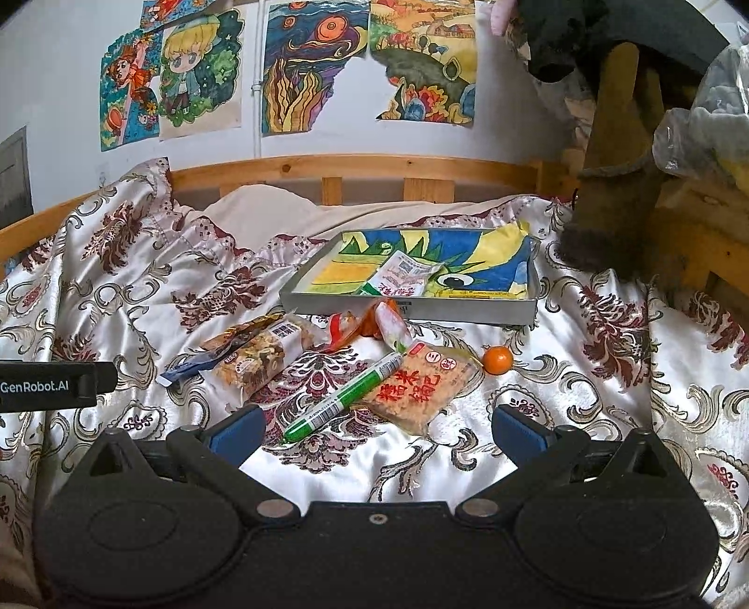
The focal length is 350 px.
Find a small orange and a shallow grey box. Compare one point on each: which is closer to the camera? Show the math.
Small orange: pixel (497, 358), depth ≈ 36.0 cm
Shallow grey box: pixel (495, 311), depth ≈ 41.4 cm
Compare the depths: 36.0 < 41.4
Closer: small orange
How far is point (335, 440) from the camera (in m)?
0.296
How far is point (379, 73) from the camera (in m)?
0.691
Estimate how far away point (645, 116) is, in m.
0.317
